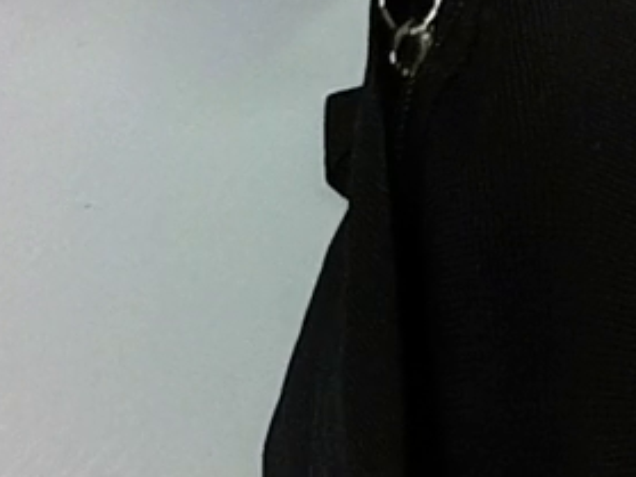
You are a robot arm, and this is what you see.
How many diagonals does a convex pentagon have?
Five diagonals
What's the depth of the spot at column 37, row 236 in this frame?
~26.6 cm
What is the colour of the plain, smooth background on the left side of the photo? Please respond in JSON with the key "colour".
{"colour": "light grey"}
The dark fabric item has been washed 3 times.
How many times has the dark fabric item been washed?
The dark fabric item has been washed 3 times.
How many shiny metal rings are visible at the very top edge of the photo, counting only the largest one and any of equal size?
One ring
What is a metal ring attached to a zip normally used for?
It is normally used as a pull for opening and closing the zip.
